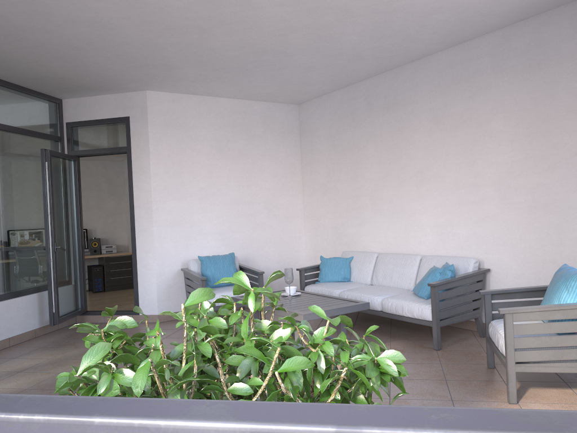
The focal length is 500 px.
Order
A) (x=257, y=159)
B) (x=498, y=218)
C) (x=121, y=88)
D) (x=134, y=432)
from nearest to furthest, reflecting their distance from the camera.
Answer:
1. (x=134, y=432)
2. (x=498, y=218)
3. (x=121, y=88)
4. (x=257, y=159)

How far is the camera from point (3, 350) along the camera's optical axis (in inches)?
204

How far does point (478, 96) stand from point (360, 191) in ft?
6.44

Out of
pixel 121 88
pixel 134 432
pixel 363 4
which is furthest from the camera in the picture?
pixel 121 88

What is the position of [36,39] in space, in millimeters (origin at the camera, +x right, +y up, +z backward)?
(-2189, 1542, -4347)

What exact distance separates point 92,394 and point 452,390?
10.5 feet

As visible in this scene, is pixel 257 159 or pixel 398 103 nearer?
pixel 398 103

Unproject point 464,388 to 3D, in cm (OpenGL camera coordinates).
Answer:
(122, -120, -348)

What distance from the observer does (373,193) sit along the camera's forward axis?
619 centimetres

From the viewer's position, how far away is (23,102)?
19.1ft

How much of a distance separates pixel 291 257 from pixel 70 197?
309 centimetres

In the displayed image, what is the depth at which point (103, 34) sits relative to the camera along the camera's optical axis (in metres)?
4.32

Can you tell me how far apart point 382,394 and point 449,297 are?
161 cm

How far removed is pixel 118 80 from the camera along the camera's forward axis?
5.75 metres

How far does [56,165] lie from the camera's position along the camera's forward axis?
5.94 m

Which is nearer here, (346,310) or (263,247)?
(346,310)

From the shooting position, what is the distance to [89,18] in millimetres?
3975

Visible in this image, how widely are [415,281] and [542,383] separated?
1942 millimetres

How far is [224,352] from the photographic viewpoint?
1.03 meters

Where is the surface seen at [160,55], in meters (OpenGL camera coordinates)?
(-1.27, 1.59, -4.94)

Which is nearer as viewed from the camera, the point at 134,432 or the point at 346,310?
the point at 134,432

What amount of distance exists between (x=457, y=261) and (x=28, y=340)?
474 cm

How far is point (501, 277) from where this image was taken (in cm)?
477
